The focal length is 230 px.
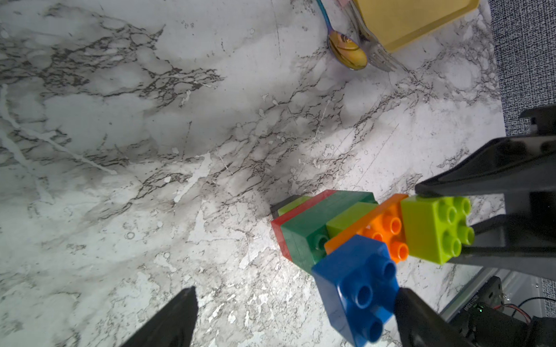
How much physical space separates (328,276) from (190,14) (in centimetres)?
21.6

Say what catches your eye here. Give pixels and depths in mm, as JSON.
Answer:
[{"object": "spoon", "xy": [345, 47], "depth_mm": 245}, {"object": "fork", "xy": [379, 55], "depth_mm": 269}]

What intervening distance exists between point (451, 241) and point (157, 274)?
0.668 ft

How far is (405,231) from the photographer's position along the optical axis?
122mm

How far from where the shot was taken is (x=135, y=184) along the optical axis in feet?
0.590

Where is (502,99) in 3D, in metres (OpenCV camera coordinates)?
(0.484, -0.149, 0.451)

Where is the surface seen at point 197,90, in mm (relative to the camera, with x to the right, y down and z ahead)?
(-68, -67, 196)

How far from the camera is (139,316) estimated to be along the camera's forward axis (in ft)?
0.595

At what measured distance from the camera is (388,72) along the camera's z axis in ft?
0.956

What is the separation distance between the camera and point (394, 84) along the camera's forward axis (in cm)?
29.6

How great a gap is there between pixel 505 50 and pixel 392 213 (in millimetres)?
572

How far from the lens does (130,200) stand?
0.585 feet

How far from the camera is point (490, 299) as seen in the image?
1.273 ft

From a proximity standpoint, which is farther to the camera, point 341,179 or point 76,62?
point 341,179

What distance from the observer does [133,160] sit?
0.587 ft

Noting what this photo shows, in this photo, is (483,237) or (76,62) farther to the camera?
(76,62)

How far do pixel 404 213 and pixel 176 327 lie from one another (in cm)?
11.7

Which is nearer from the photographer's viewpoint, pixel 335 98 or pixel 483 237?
pixel 483 237
